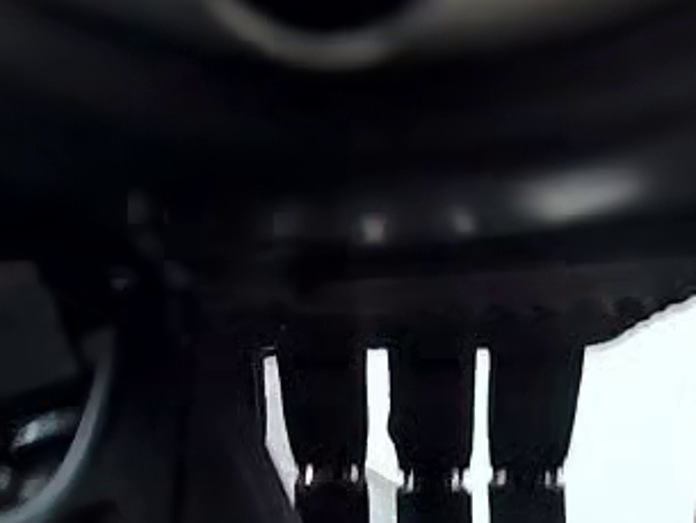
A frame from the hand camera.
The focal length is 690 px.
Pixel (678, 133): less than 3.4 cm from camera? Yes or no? no
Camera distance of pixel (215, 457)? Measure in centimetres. approximately 6 cm
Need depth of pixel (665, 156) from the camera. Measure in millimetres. approximately 56 mm
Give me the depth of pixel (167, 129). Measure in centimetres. approximately 5 cm
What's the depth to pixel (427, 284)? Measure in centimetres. approximately 6 cm
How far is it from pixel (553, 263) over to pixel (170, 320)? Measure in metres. approximately 0.03 m
